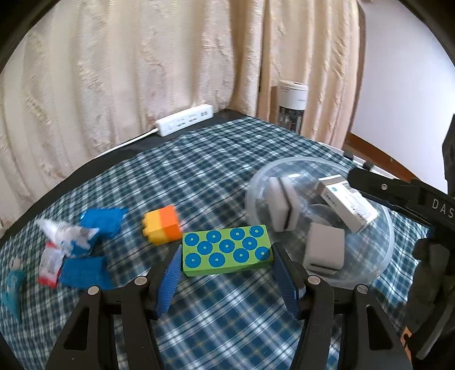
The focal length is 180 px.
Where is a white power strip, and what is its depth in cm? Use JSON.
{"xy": [185, 119], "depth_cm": 45.3}
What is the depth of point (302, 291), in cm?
6.8
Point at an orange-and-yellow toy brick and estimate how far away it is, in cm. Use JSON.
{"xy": [163, 229], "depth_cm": 18.9}
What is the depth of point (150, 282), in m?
0.073
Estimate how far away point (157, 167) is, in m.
0.324
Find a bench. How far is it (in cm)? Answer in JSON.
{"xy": [199, 176], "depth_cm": 29.7}
